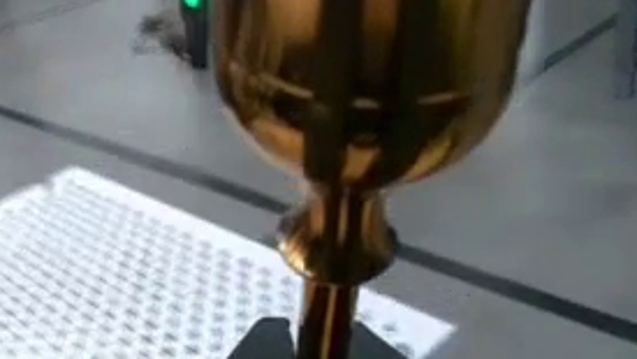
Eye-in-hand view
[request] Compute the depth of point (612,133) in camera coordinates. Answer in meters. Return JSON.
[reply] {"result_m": 2.8}
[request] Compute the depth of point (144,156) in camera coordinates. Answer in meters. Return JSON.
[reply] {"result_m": 3.0}
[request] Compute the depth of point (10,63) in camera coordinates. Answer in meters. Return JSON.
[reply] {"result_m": 4.3}
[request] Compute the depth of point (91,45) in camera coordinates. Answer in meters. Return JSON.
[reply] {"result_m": 4.5}
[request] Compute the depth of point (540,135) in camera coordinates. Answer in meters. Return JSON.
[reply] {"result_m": 2.9}
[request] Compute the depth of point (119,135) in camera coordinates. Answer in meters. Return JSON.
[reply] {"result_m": 3.2}
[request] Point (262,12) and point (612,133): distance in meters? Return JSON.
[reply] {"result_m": 2.9}
